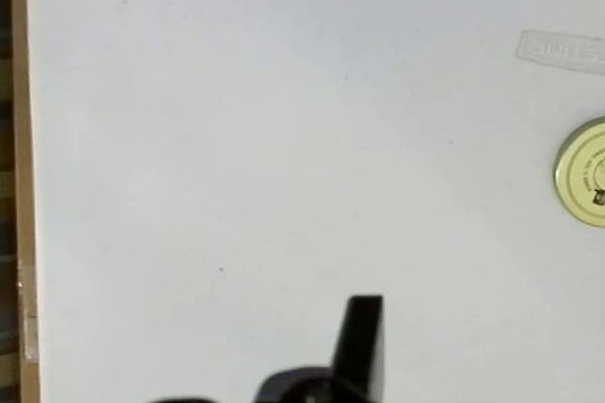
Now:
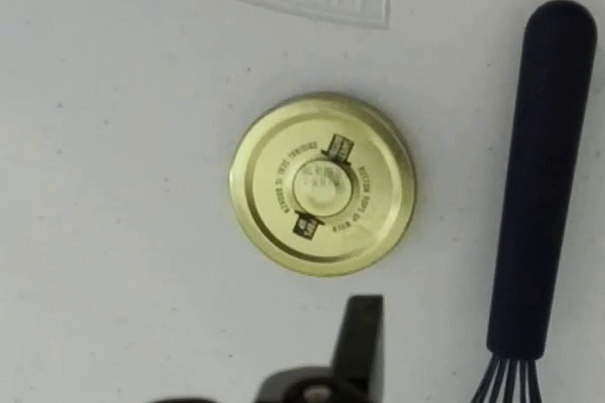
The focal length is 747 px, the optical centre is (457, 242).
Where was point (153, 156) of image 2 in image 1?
[505, 165]
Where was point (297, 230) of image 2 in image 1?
[595, 201]
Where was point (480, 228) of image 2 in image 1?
out of view
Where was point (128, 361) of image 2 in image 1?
[483, 294]
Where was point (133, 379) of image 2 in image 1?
[486, 304]
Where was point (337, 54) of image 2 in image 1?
out of view
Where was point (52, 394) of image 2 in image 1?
[435, 319]
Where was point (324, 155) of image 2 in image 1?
out of view
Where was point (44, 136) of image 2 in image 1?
[441, 160]
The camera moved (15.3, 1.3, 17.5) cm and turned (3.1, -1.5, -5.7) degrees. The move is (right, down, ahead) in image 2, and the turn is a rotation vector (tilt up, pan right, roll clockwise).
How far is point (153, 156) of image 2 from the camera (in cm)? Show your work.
Match in image 1: (505, 165)
Lens distortion: small
With the camera's turn undone = (505, 165) rotated by (-3.1, 1.5, 5.7) degrees = (530, 212)
Parallax in x = 530 − 153 = 377 px
Pixels from centre = 530 − 457 = 73 px
Depth = (focal length × move right − pixels from centre × move ahead) ÷ parallax = (747 × 15.3 − 73 × 17.5) ÷ 377 = (11429.1 − 1277.5) ÷ 377 = 10151.6 ÷ 377 = 26.9 cm
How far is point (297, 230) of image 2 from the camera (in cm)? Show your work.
Match in image 1: (595, 201)
Lens distortion: small
With the camera's turn undone = (595, 201) rotated by (-3.1, 1.5, 5.7) degrees = (617, 256)
Parallax in x = 617 − 297 = 320 px
Pixels from centre = 617 − 457 = 160 px
Depth = (focal length × move right − pixels from centre × move ahead) ÷ parallax = (747 × 15.3 − 160 × 17.5) ÷ 320 = (11429.1 − 2800) ÷ 320 = 8629.1 ÷ 320 = 27.0 cm
